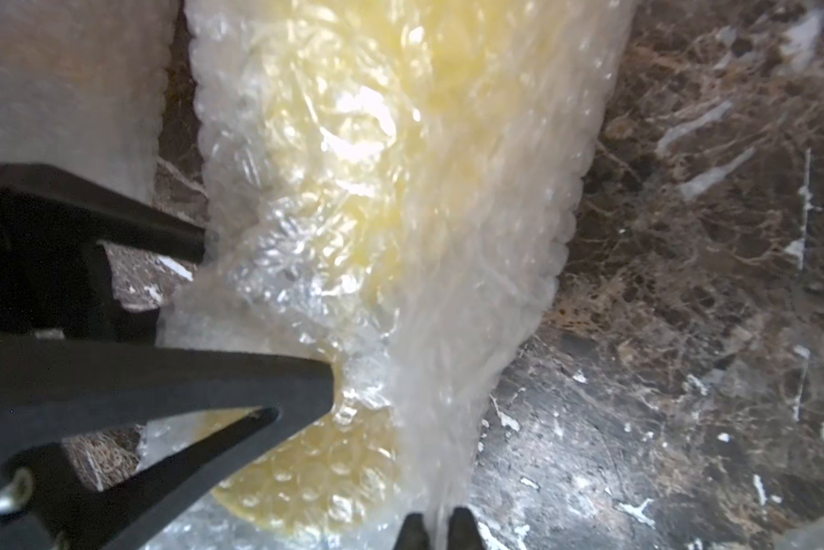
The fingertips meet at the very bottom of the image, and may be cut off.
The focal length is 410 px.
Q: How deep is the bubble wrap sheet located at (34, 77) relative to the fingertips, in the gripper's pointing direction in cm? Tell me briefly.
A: About 9.1 cm.
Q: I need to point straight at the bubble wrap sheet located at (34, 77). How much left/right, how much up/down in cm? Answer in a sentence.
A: Shift it 13.8 cm to the left and 8.9 cm up.
